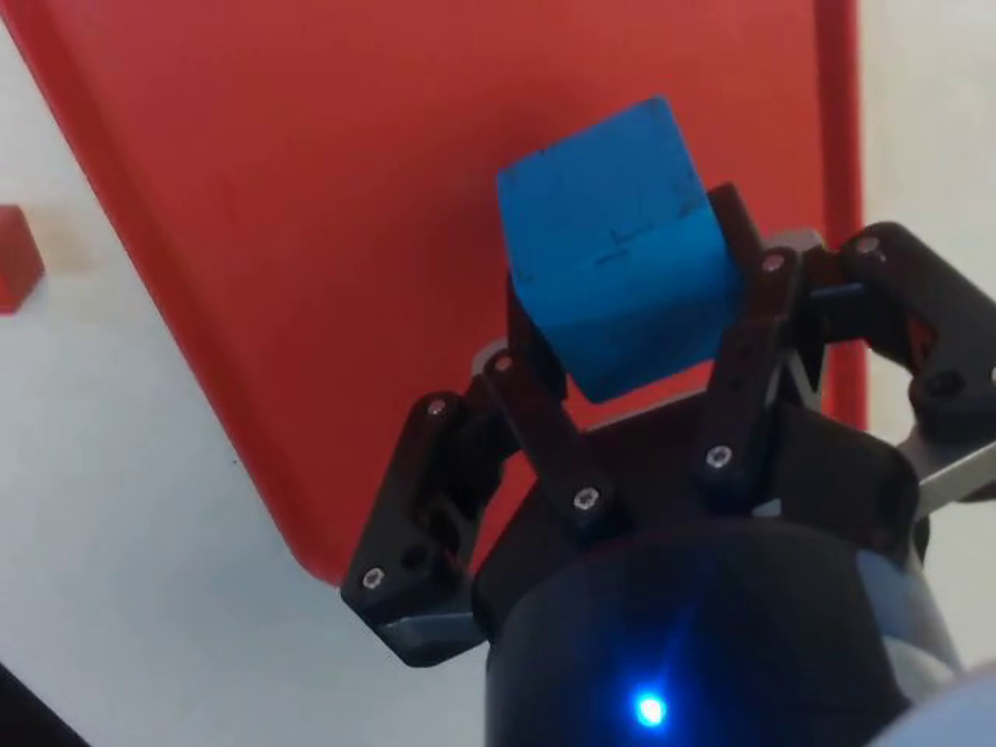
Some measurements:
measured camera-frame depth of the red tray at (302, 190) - 345 mm
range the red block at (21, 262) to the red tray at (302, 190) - 105 mm
